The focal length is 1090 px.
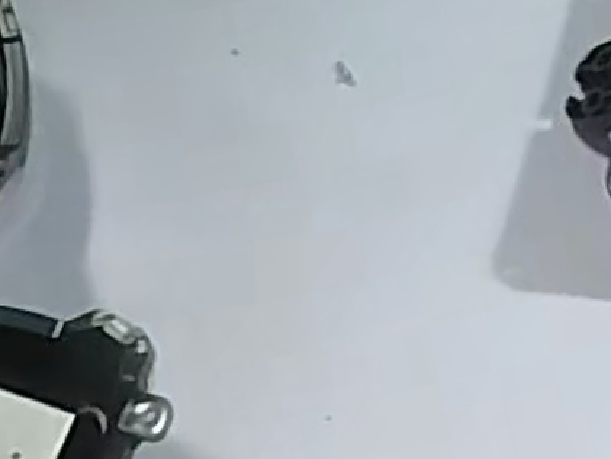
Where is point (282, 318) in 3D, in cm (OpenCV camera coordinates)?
(-0.9, 3.5, 43.0)

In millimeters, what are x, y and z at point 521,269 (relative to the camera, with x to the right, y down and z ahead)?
(86, 16, 442)

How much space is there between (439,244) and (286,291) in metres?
0.065

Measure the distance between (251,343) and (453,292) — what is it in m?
0.083

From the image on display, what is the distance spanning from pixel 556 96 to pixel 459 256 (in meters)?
0.088

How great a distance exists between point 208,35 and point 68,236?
0.118m

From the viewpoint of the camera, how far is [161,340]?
42.4cm

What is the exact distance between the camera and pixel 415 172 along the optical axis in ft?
1.530

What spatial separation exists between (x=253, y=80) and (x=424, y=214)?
3.88 inches

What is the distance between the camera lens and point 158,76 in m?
0.490

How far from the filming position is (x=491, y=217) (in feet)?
1.497

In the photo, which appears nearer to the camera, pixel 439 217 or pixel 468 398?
pixel 468 398

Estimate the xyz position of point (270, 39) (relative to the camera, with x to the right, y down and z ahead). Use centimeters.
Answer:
(-1.6, -8.5, 50.0)

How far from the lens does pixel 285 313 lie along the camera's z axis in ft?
1.415

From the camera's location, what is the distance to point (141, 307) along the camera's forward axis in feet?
1.417

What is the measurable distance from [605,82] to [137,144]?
0.199m

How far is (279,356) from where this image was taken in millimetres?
421

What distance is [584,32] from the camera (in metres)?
0.497

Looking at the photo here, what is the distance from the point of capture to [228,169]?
18.30 inches
